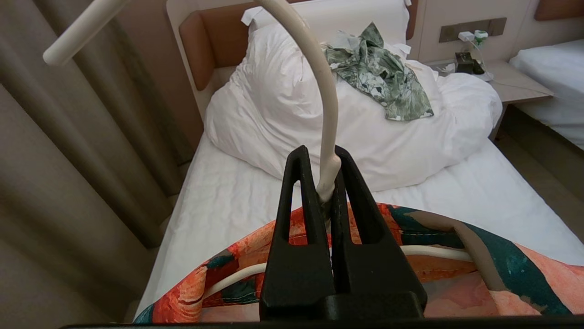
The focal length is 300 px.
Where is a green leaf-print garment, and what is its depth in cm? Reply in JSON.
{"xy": [383, 78], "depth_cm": 92.6}
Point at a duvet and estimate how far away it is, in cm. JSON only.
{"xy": [365, 128], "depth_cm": 91.6}
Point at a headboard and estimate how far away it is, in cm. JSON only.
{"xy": [196, 50], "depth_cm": 142.1}
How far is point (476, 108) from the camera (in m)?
1.08
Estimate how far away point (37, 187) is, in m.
0.90
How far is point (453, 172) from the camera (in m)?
1.02
